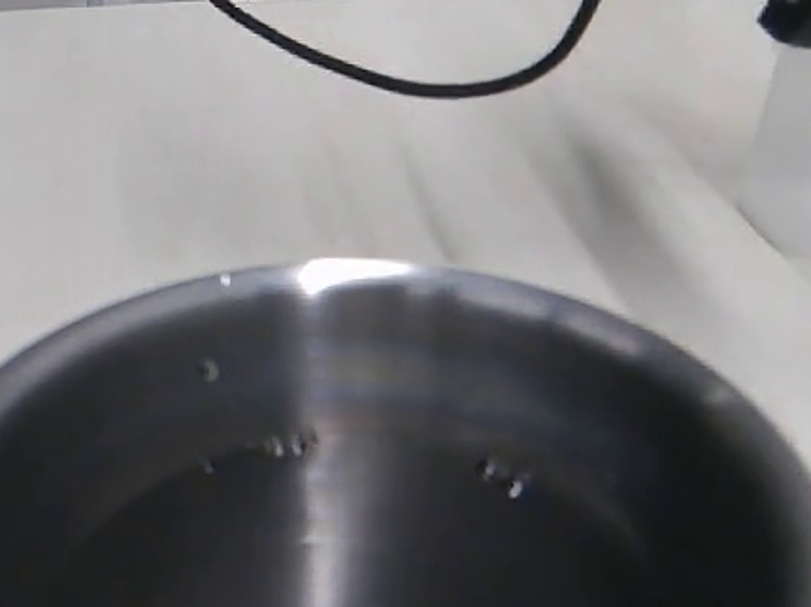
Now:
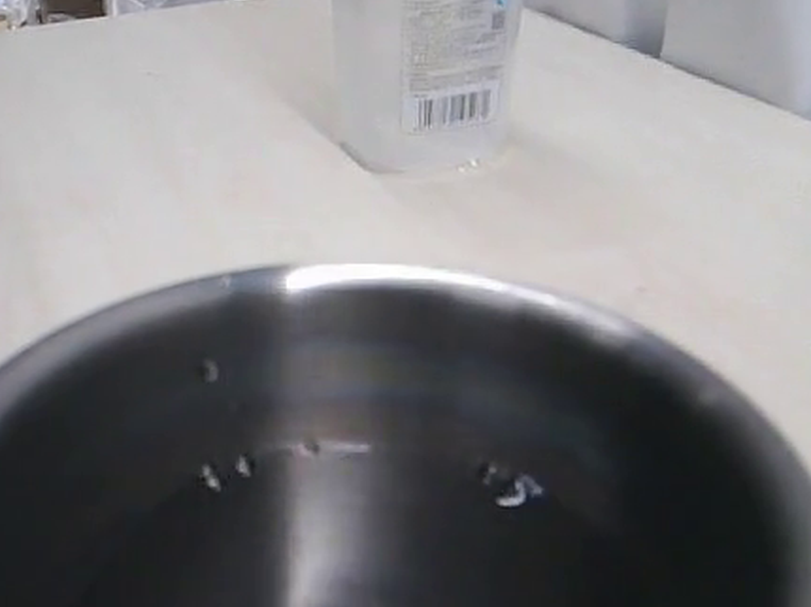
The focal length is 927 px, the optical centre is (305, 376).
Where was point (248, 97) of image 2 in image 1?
[615, 125]
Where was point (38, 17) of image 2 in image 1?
out of view
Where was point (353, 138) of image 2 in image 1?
[764, 211]
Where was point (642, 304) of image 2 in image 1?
out of view
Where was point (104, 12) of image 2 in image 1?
out of view
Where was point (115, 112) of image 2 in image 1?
[468, 126]
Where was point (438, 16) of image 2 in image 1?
out of view
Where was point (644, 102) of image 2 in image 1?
out of view
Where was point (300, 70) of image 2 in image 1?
[672, 95]
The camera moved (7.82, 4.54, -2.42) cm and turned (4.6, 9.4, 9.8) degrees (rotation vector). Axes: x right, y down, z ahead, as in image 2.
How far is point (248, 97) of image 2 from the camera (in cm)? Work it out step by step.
Match in image 1: (615, 125)
Lens distortion: small
With the camera's turn undone = (615, 125) rotated by (-4.6, -9.4, -9.8) degrees = (412, 177)
Parallax in x = 412 - 248 = 164 px
Pixels from centre = 412 - 305 = 107 px
Depth = (focal length · move right - pixels from centre · move ahead) / parallax = (927 · 7.82 - 107 · (-2.42)) / 164 = (7249.14 - (-258.94)) / 164 = 7508.08 / 164 = 45.8 cm
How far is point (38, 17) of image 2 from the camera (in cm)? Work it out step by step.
Match in image 1: out of view, so can't triangulate
Depth ≈ 305.6 cm
